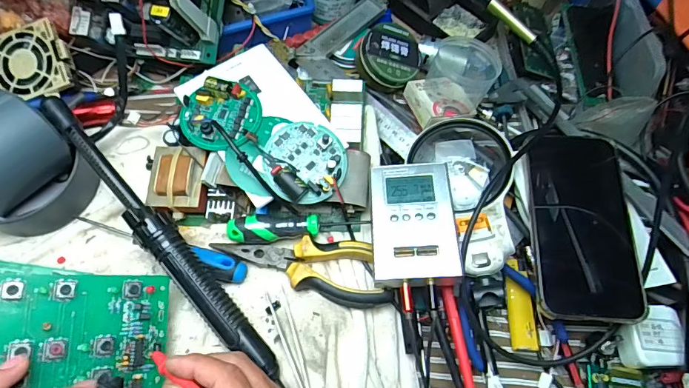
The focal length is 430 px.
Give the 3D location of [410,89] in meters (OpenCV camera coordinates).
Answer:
(0.068, -0.107, 0.443)

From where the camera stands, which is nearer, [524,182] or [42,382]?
[42,382]

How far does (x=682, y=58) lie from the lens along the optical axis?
0.39 meters

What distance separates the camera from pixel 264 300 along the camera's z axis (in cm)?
36.4

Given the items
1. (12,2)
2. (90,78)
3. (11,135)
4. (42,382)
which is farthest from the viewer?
(90,78)

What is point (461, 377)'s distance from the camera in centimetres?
33.8

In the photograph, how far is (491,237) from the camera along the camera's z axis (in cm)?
35.1

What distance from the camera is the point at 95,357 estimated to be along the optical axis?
305 millimetres

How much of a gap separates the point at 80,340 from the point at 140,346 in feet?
0.13

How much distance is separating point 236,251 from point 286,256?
0.144ft

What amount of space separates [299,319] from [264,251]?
6.6 centimetres

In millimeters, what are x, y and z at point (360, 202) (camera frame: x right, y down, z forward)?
(14, 7, 371)

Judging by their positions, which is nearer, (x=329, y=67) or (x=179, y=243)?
(x=179, y=243)

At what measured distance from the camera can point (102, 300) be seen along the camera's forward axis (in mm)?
316

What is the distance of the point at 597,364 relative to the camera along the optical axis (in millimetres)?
350

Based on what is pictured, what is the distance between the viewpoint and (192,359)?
0.941 ft

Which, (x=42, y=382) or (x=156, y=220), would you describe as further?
(x=156, y=220)

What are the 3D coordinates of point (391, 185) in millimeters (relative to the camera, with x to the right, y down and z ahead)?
(40, -7, 367)

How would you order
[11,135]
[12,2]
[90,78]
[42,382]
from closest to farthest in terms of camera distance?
[42,382] → [11,135] → [12,2] → [90,78]

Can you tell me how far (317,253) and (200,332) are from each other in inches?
4.56

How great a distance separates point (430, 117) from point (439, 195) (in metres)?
0.10

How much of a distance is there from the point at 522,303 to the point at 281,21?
1.182ft

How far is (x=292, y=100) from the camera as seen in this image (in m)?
0.40
